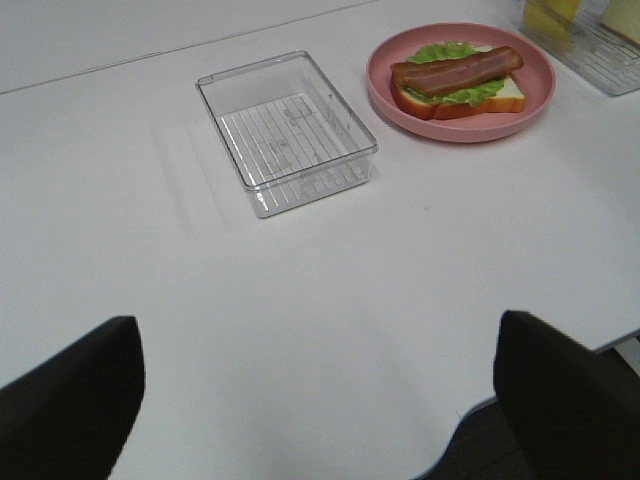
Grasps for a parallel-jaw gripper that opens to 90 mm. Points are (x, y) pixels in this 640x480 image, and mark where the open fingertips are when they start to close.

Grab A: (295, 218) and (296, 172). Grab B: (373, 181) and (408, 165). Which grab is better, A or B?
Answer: A

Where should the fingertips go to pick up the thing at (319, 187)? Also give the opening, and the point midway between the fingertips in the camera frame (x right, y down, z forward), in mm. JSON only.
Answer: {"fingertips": [[306, 107], [345, 93]], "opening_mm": 51, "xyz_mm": [9, -132, 554]}

